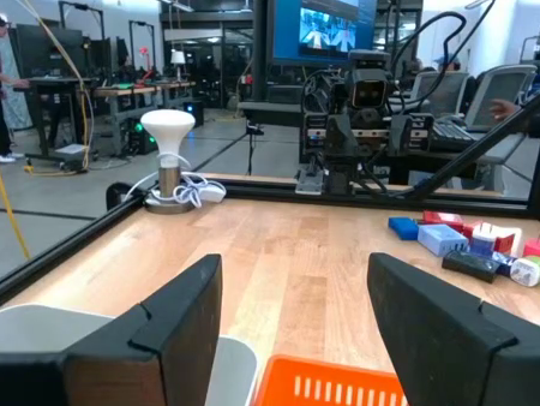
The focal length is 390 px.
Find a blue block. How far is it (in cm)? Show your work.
Pixel: (439, 237)
Edges: (419, 240), (467, 240)
Apparent size = 467 − 419 = 48 px
True size ≈ 6.6 cm
Distance from the camera = focal length × true size / apparent size = 390 × 6.6 / 48 = 53.6 cm
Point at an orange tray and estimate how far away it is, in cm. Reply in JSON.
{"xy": [306, 384], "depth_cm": 25.6}
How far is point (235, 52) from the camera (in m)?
5.156
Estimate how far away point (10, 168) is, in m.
4.210
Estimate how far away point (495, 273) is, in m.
0.481
